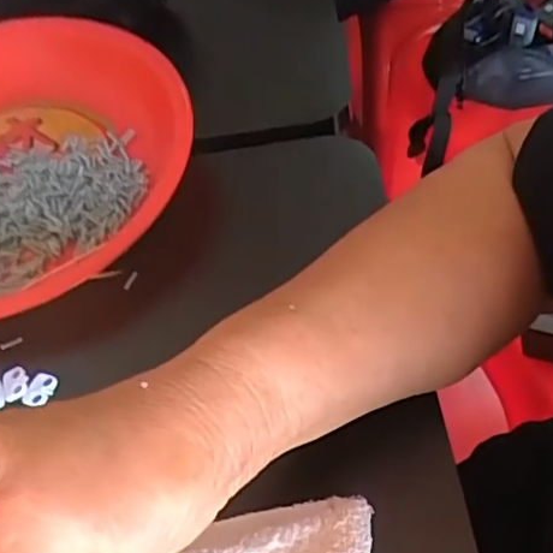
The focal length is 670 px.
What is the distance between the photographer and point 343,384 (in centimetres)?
24.5

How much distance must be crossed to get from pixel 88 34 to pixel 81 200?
12.0cm

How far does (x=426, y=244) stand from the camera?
281 mm

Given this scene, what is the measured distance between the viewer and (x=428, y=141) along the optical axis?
0.91 meters

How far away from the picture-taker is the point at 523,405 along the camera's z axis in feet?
2.06

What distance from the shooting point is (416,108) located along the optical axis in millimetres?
1048

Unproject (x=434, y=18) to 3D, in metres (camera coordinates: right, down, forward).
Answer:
(0.273, -0.426, 1.187)

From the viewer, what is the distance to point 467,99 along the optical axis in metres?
0.83

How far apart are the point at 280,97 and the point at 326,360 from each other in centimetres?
42.8

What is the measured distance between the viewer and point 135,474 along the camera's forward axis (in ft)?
0.57

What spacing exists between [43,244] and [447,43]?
65.0 centimetres

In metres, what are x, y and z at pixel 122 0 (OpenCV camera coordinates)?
(-0.114, -0.206, 0.577)

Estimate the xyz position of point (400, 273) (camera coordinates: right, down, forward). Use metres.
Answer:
(0.051, 0.000, 0.271)

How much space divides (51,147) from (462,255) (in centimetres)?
28.4

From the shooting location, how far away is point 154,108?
17.01 inches

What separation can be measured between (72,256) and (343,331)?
0.675 ft

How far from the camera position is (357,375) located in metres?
0.25

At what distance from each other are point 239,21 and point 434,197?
33.2 cm
